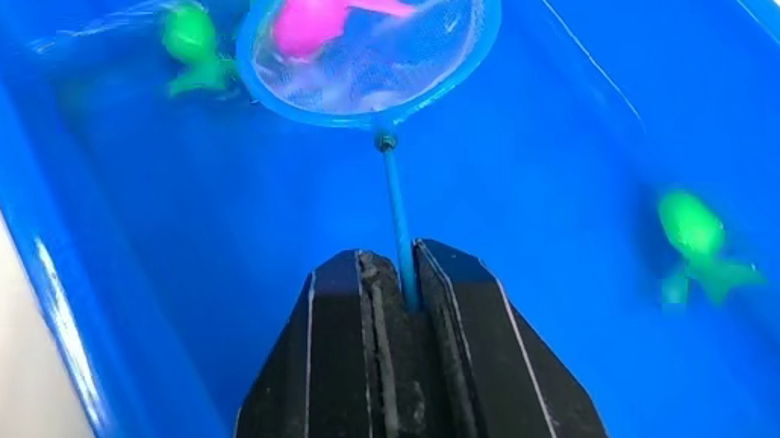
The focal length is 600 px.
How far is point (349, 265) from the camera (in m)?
0.08
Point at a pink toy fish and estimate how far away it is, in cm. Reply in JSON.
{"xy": [314, 9], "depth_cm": 16.5}
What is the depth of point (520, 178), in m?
0.20
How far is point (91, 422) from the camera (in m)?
0.11
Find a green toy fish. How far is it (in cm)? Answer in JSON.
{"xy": [691, 228], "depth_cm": 17.9}
